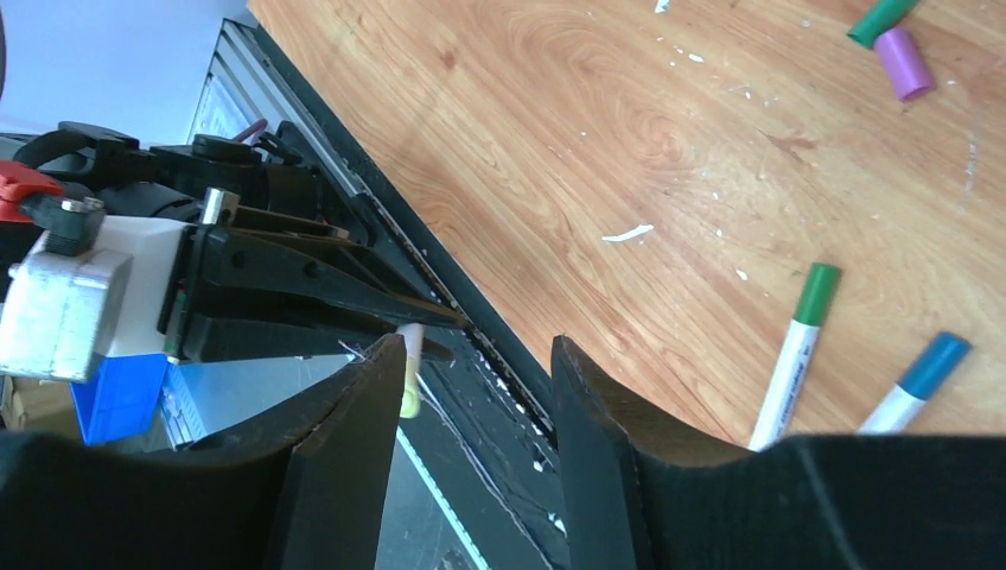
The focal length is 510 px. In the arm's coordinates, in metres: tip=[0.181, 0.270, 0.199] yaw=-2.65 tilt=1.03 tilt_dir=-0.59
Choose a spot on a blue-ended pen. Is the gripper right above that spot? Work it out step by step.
Blue-ended pen: at (944, 353)
Going straight down, the gripper lands at: (688, 313)
Gap right in the picture ≈ 0.113 m
Gap up in the picture ≈ -0.012 m
Picture right, in the arm's axes = (cos(yaw), sin(yaw)) = (cos(-2.65), sin(-2.65)) = (-0.882, -0.472)
Picture up, in the arm's axes = (-sin(yaw), cos(yaw)) = (0.472, -0.882)
Move = gap right · picture right + gap up · picture up = 0.113 · (-0.882, -0.472) + (-0.012) · (0.472, -0.882) = (-0.105, -0.043) m
New position = tip + move = (0.181, 0.270) + (-0.105, -0.043) = (0.076, 0.227) m
Length of the move = √((-0.105)² + (-0.043)²) = 0.113 m
Lined up (within 0.02 m)? 0.113 ≥ 0.02, so no
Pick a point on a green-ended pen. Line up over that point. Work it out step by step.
Green-ended pen: at (822, 279)
Going straight down, the gripper lands at: (688, 313)
Gap right in the picture ≈ 0.067 m
Gap up in the picture ≈ 0.020 m
Picture right, in the arm's axes = (cos(yaw), sin(yaw)) = (cos(-2.65), sin(-2.65)) = (-0.882, -0.472)
Picture up, in the arm's axes = (-sin(yaw), cos(yaw)) = (0.472, -0.882)
Move = gap right · picture right + gap up · picture up = 0.067 · (-0.882, -0.472) + 0.020 · (0.472, -0.882) = (-0.050, -0.049) m
New position = tip + move = (0.181, 0.270) + (-0.050, -0.049) = (0.131, 0.221) m
Length of the move = √((-0.050)² + (-0.049)²) = 0.070 m
Lined up already (within 0.02 m)? 0.070 ≥ 0.02, so no
